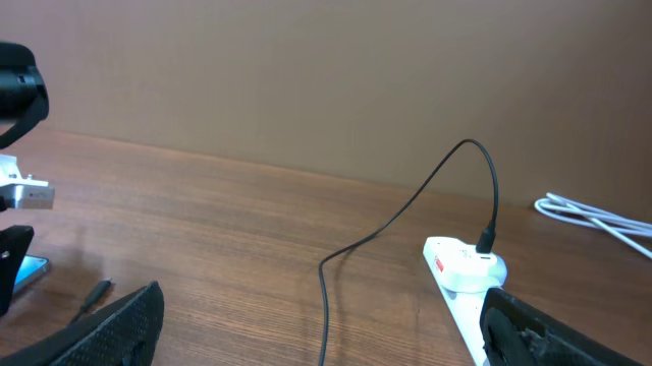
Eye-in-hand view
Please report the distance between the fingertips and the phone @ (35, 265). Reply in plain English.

roughly 14.8 inches

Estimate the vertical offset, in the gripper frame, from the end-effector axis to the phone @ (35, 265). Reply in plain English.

The gripper should go 5.6 inches down.

